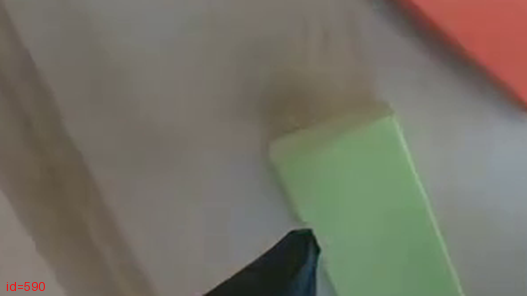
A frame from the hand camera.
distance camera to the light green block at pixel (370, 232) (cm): 13.3
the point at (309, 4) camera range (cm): 12.7
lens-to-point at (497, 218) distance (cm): 14.4
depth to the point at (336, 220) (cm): 13.2
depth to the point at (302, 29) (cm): 12.9
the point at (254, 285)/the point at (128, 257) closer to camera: point at (254, 285)
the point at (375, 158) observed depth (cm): 12.7
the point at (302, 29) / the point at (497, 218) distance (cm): 7.0
